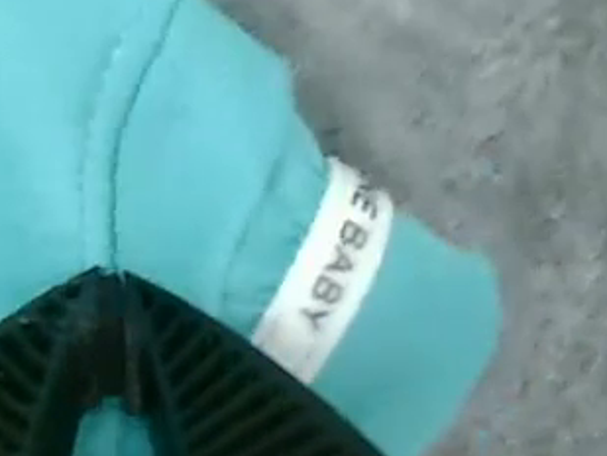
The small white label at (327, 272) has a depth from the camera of 12.7 cm.
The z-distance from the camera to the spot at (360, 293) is 13.0 cm.
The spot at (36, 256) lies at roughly 11.7 cm from the camera.
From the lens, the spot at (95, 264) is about 12.0 cm away.
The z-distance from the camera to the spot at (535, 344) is 15.6 cm.
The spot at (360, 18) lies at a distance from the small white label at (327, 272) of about 3.7 cm.
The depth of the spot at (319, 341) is 13.0 cm.
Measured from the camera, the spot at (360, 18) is 13.1 cm away.
